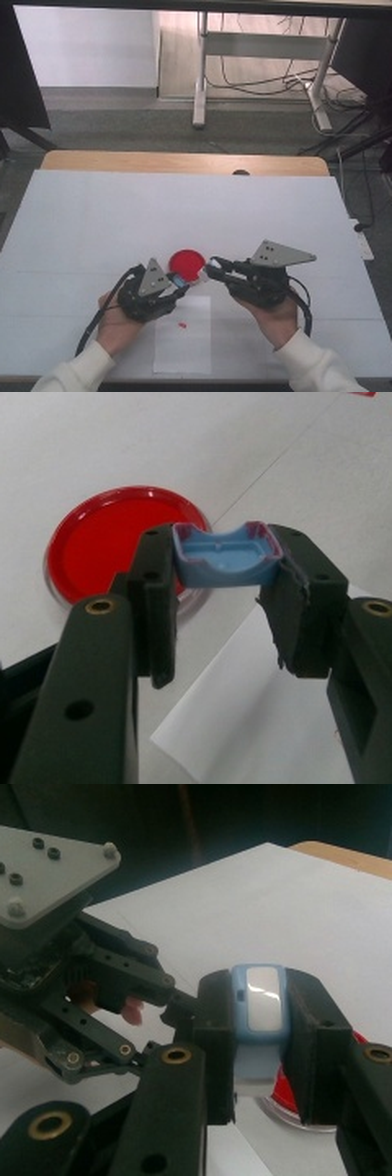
extra camera distance the surface at (93, 1008) compared to the surface at (354, 1103): 0.160 m
the white panel @ (263, 1005) depth estimate: 0.089 m
the surface at (160, 889)-to-surface at (97, 806) depth gap: 0.518 m
the surface at (152, 1011) minus the surface at (8, 951) depth: 0.163 m
the surface at (46, 929) observed depth: 0.147 m
